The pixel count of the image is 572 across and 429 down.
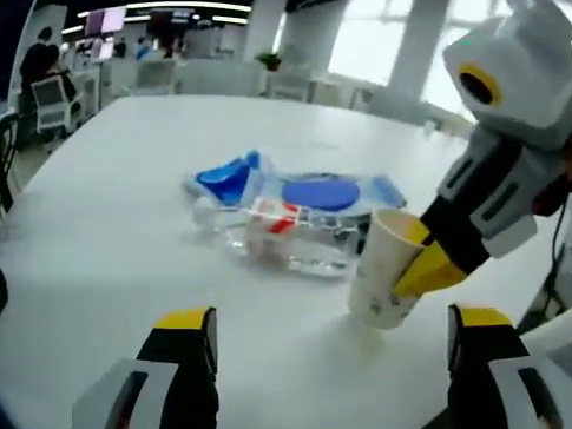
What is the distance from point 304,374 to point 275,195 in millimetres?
239

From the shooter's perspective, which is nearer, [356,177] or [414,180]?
[356,177]

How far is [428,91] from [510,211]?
3.040 meters

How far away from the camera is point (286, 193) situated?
349mm

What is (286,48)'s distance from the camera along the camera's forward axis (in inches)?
196.89

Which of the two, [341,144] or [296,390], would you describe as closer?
[296,390]

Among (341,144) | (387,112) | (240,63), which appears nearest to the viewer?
(341,144)

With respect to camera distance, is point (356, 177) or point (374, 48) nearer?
point (356, 177)

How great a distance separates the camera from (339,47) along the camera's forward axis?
3.686 metres

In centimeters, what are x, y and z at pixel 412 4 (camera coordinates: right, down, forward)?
(154.3, -282.0, 212.5)

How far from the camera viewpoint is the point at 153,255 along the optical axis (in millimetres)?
242

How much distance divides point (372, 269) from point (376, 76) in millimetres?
3701

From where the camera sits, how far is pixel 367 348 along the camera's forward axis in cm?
19.1

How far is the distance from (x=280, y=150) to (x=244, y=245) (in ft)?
1.049

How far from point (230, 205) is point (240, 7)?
244.80 inches

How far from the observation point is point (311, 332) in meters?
0.201

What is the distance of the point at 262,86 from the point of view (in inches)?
120.72

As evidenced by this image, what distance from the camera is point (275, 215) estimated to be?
0.246 meters

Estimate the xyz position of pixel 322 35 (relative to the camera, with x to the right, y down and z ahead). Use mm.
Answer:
(580, -3481, 3961)

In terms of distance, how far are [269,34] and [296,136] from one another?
5.425 metres

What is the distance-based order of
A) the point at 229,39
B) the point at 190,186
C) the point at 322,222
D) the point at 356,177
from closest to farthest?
the point at 322,222 → the point at 190,186 → the point at 356,177 → the point at 229,39

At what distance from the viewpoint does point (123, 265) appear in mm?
220

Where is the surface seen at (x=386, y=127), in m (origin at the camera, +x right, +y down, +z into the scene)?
(0.455, -0.402, 1.041)
